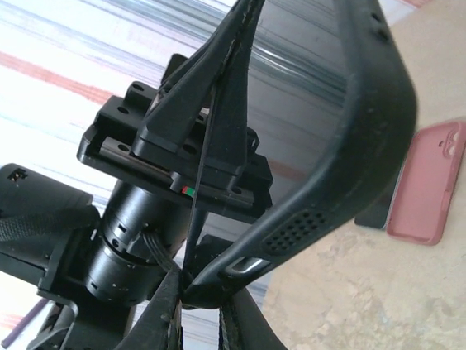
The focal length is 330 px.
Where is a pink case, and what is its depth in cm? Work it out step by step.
Position in the image: (428, 178)
Edge pixels: (411, 241), (441, 123)
Span in pixels = sqrt((441 - 411)**2 + (241 - 123)**2) = 122 px
True span ~ 15.3 cm
Distance from the camera = focal length * true span / span in pixels = 330 * 15.3 / 122 = 41.4 cm
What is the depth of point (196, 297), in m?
0.081
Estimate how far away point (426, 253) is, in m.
0.366
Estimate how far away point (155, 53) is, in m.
0.761
